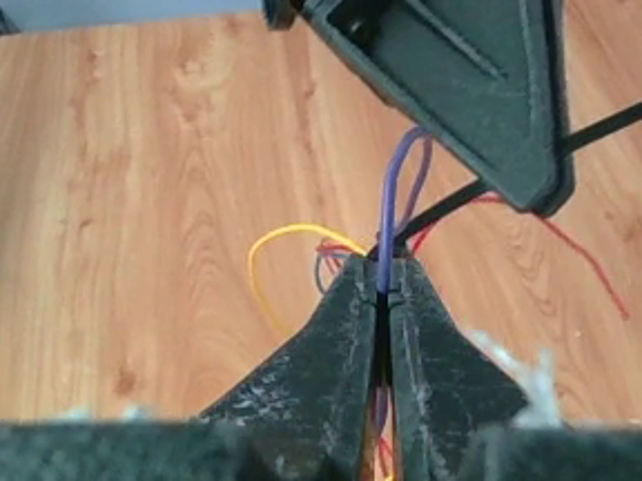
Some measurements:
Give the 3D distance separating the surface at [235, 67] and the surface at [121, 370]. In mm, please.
Approximately 277 millimetres.

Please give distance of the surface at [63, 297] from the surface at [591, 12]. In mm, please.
Approximately 499 millimetres.

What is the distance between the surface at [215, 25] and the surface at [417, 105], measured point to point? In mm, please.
Approximately 544 millimetres.

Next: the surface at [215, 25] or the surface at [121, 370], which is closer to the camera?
The surface at [121, 370].

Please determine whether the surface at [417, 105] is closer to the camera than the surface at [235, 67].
Yes.

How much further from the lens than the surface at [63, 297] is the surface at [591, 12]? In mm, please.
Approximately 163 millimetres.

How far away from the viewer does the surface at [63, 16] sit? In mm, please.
Approximately 806 millimetres.

